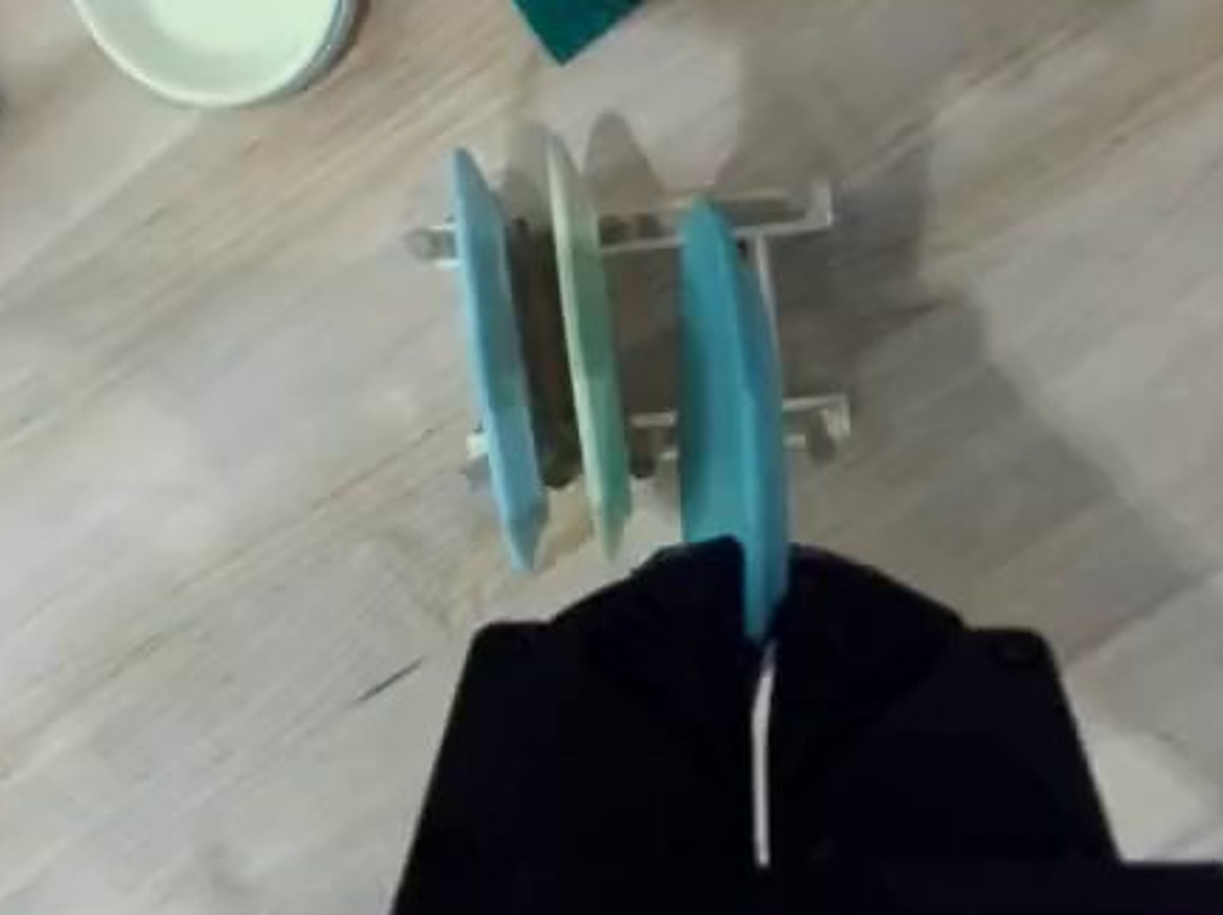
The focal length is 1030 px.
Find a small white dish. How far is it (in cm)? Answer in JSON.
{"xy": [213, 52], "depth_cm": 31.1}
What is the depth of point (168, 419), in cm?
35.2
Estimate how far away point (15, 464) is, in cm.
35.5
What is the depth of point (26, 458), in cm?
35.5
